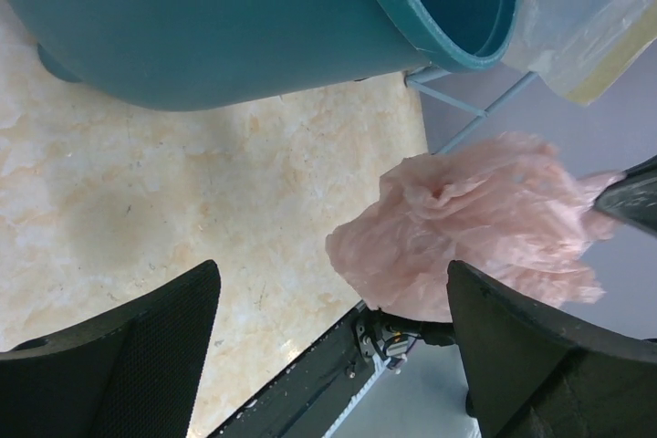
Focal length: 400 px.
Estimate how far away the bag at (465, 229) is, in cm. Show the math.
Actual span ≈ 16.9 cm
Edge pixels: (325, 249), (595, 211)
Apparent span = √((595 − 325)² + (249 − 211)²) = 273 px
Depth = focal length × actual span / apparent span = 400 × 16.9 / 273 = 24.8 cm
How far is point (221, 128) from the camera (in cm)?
39.7
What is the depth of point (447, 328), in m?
0.529
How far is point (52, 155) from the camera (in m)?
0.282
